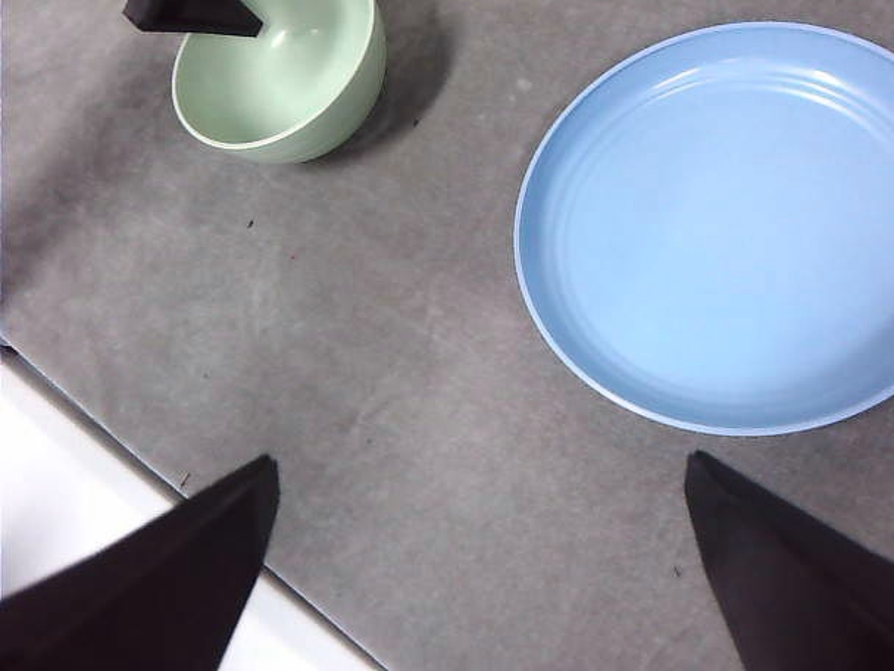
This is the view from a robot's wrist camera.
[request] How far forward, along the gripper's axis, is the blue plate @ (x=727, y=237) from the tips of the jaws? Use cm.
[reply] 20.2 cm.
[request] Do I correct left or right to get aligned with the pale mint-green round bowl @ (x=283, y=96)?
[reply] Left.
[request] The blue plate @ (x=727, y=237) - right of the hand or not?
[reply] Yes.
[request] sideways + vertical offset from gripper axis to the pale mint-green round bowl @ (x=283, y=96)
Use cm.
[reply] Left by 13.0 cm / up by 4.8 cm.
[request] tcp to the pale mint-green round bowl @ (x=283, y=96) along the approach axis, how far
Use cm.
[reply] 35.4 cm.
